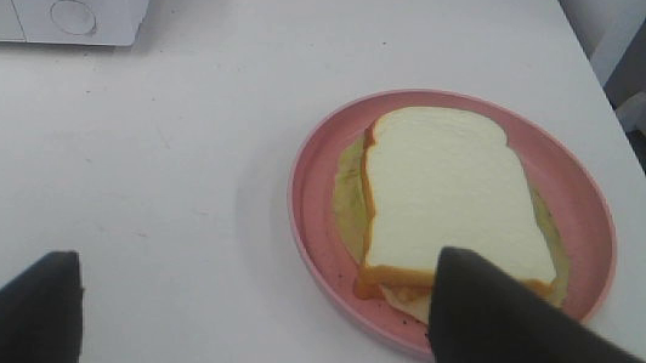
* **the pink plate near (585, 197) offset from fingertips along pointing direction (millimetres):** 260
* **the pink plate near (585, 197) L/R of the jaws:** right
